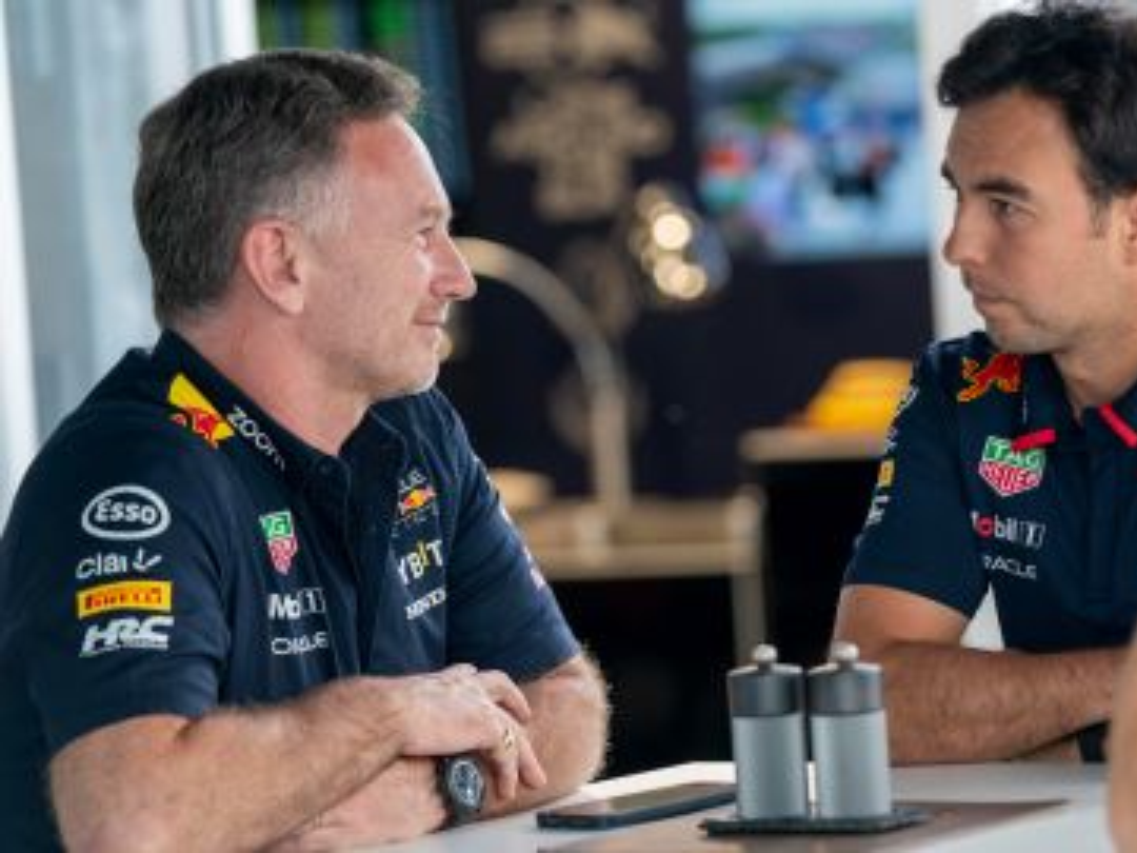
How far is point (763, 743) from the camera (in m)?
4.12
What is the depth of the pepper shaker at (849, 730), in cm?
407.7
